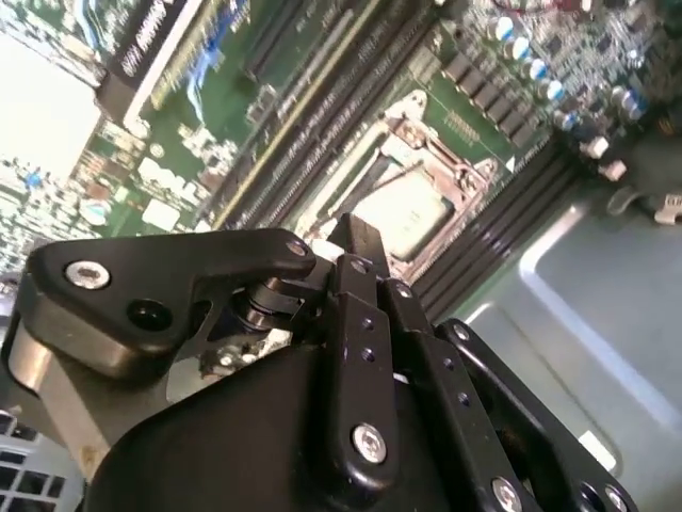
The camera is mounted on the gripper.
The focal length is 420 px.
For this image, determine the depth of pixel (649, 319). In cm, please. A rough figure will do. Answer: 19
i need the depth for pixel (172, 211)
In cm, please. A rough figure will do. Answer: 20
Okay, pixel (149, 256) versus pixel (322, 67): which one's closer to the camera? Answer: pixel (149, 256)
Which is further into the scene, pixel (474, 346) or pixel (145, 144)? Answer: pixel (145, 144)
